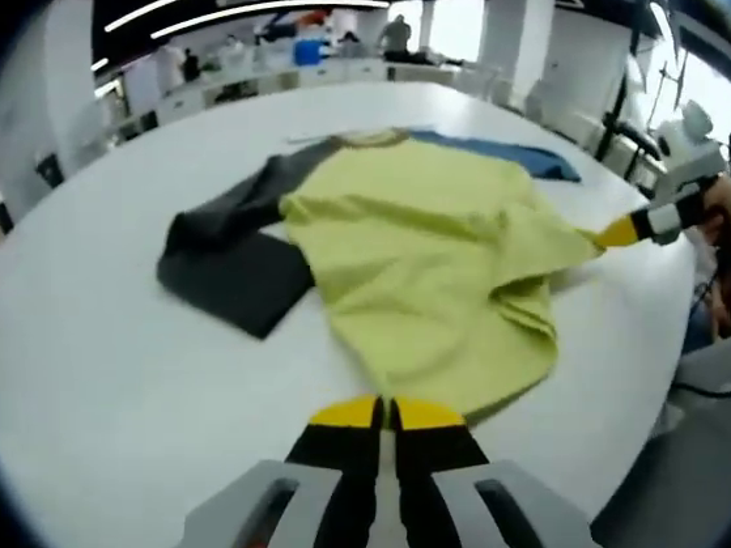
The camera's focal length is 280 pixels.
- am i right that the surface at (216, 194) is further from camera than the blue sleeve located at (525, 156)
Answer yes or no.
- No
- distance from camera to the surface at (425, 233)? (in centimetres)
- I'd estimate 24.1cm.
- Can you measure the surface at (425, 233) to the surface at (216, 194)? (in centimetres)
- Straight line: 26.1cm.
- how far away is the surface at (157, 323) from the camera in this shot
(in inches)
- Looks like 7.1in.
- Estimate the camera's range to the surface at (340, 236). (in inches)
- Approximately 9.3in.
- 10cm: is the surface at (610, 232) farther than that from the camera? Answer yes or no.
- Yes
